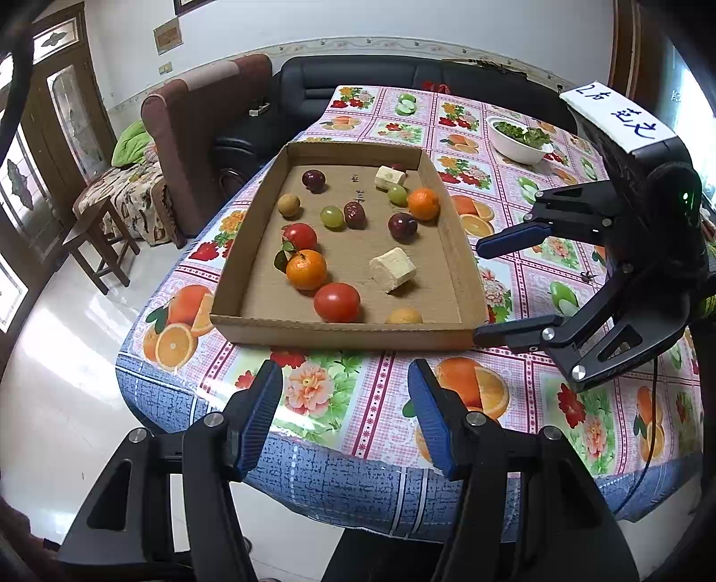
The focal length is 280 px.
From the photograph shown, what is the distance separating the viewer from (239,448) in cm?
6.7

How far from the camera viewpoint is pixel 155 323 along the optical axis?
0.221m

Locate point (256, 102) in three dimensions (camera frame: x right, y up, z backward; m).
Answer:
(-0.533, 1.157, -1.316)

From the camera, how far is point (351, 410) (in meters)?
0.177

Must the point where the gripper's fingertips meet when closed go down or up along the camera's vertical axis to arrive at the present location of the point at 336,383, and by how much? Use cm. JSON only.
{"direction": "down", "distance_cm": 2.9}

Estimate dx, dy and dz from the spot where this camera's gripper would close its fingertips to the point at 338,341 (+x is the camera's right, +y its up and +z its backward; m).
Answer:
(-0.004, 0.001, -0.062)

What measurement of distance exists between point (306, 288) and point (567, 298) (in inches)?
10.98

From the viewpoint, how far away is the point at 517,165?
406 mm

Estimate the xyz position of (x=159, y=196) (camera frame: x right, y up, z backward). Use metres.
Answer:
(-1.006, 0.530, -1.190)

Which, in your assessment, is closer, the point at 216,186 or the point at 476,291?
the point at 476,291

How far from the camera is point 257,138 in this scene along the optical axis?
1.157m

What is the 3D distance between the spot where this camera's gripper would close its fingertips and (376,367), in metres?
0.076

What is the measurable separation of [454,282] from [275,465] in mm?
213

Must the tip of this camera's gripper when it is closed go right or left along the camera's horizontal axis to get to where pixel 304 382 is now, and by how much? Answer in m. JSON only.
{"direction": "left", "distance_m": 0.028}

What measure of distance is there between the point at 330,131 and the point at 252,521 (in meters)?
1.167

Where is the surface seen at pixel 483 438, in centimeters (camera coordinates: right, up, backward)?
(4.1, -4.2, -6.5)

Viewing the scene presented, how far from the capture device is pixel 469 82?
3.510ft

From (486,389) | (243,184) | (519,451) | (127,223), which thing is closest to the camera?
(519,451)

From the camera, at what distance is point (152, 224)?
138.5 cm

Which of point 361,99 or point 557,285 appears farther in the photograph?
point 361,99

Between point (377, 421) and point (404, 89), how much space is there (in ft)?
2.271

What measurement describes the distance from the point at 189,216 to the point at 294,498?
156.2 cm

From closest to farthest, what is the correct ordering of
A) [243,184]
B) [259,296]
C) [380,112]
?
[259,296], [380,112], [243,184]

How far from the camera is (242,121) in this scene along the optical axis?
1.254 m

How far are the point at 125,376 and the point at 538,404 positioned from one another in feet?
1.186

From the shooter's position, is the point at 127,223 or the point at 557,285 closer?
the point at 557,285

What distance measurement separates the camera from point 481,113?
0.491 metres
